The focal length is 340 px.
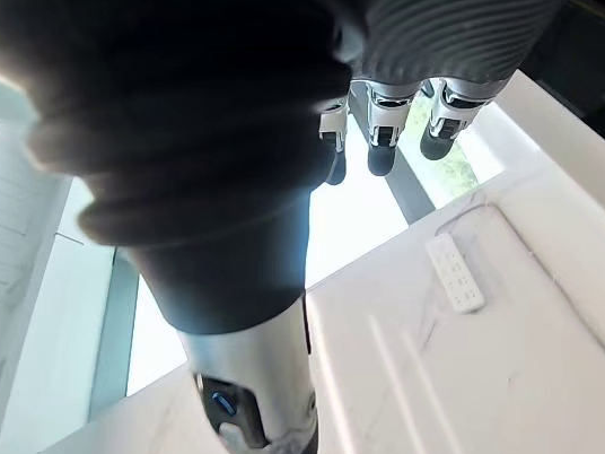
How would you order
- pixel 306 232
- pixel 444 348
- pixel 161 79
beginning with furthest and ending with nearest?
pixel 444 348 > pixel 306 232 > pixel 161 79

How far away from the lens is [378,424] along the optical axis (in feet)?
2.343

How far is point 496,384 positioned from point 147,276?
2.524ft

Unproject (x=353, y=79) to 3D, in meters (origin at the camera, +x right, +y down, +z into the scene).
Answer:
(0.016, -0.046, 0.108)

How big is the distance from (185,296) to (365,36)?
0.059m

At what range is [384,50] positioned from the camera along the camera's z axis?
0.290 feet

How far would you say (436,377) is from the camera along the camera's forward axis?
0.702 m

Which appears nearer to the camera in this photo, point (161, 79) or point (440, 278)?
point (161, 79)

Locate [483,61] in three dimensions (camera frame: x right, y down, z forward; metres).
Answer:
(0.049, -0.045, 0.093)

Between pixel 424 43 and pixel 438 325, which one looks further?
pixel 438 325

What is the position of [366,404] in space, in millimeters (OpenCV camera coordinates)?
(142, 396, 744)

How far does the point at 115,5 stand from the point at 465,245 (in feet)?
2.772

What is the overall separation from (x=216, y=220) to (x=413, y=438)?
785mm

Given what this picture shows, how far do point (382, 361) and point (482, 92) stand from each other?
0.755 metres

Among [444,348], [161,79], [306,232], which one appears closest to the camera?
[161,79]

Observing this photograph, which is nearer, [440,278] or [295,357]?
[295,357]

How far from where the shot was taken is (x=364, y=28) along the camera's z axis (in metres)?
0.064

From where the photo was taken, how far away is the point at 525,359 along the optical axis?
643mm

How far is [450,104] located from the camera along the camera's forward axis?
0.441ft

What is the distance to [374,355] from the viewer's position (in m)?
0.785

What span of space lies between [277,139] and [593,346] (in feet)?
2.585

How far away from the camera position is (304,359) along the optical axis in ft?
0.250

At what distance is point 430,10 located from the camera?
0.246ft
